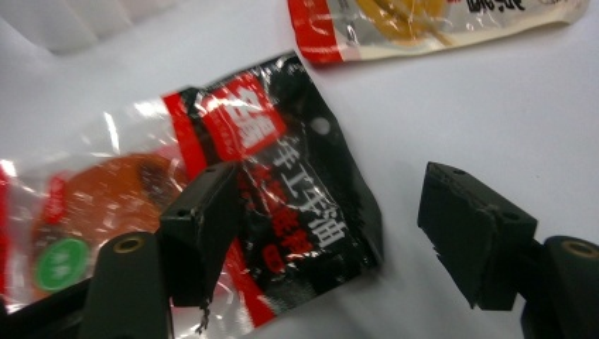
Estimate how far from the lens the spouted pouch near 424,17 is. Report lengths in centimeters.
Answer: ~16.1 centimeters
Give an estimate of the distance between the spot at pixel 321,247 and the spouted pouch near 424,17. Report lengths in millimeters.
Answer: ~135 millimeters
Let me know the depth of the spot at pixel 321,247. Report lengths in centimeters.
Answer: ~10.4 centimeters
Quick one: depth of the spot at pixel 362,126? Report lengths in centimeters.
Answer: ~14.7 centimeters
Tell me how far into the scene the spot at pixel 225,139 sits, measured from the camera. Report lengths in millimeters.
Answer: ~132 millimeters
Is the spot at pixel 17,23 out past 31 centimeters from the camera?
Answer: no
